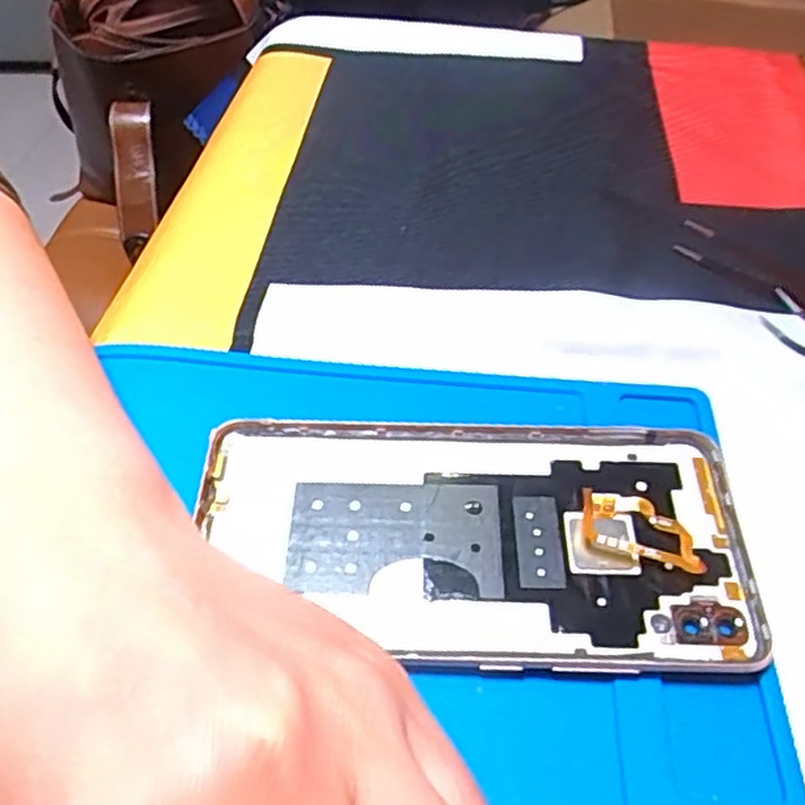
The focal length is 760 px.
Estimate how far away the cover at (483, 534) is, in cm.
21.5
